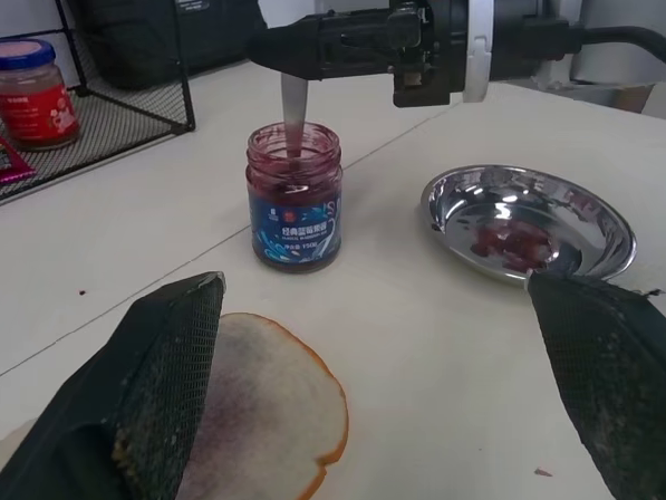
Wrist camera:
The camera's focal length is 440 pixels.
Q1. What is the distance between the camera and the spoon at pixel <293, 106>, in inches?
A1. about 9.7 inches

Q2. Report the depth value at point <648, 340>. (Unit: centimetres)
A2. about 6.4 centimetres

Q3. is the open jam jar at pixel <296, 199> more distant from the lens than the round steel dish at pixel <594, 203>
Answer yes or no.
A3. no

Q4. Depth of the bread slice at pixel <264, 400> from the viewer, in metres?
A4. about 0.192 metres

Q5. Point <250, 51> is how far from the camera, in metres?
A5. about 0.223 metres

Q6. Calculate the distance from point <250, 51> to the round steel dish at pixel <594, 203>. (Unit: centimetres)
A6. about 25.2 centimetres

